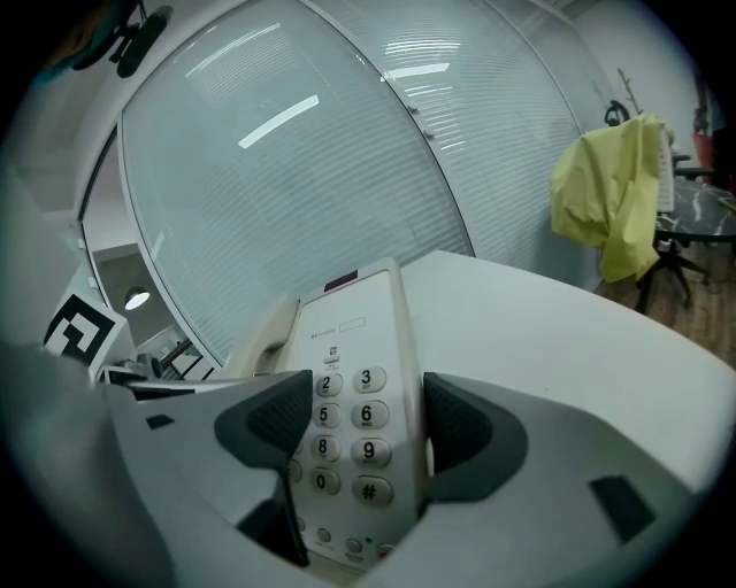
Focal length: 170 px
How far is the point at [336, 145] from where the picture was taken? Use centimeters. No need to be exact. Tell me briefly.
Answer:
The camera is 40 cm from the point at [336, 145].
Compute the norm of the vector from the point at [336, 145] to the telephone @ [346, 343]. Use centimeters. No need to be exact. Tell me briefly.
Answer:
approx 53 cm
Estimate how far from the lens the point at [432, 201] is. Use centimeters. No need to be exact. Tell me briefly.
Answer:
About 47 cm.
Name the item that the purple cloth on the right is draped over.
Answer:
The cloth is yellow-green, not purple; it's draped over a chair.
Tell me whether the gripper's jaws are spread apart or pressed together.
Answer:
The gripper's jaws are spread apart.
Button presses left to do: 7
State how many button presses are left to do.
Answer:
7 button presses
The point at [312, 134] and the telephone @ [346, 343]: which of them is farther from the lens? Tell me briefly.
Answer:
The point at [312, 134] is farther.
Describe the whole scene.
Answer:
A gripper with dark pads reaches toward a pale push-button telephone on a white table. Behind it are large glass partitions with fine horizontal stripes and reflections of ceiling lights. To the right, a cloth hangs over a chair near a dark round table on a wood-look floor.
